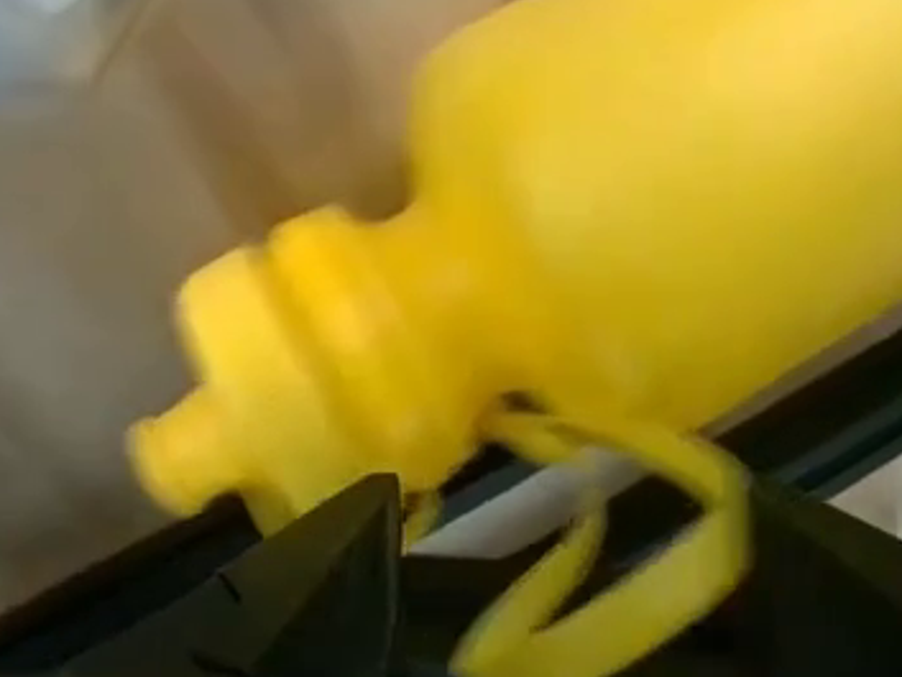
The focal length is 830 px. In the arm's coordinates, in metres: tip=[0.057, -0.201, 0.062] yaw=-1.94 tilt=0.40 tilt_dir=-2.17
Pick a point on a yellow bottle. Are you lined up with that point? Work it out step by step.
Yellow bottle: at (752, 123)
Where the gripper would land: (505, 424)
Gap right in the picture: about 0.032 m
Gap up in the picture: about 0.046 m
Picture right, in the arm's axes = (cos(yaw), sin(yaw)) = (cos(-1.94), sin(-1.94)) = (-0.361, -0.933)
Picture up, in the arm's axes = (-sin(yaw), cos(yaw)) = (0.933, -0.361)
Move = gap right * picture right + gap up * picture up = 0.032 * (-0.361, -0.933) + 0.046 * (0.933, -0.361) = (0.031, -0.046) m
Target = tip + move = (0.057, -0.201) + (0.031, -0.046) = (0.088, -0.247) m
Distance to move = sqrt(0.031^2 + (-0.046)^2) = 0.055 m
Lined up (within 0.02 m)? 0.055 >= 0.02, so no
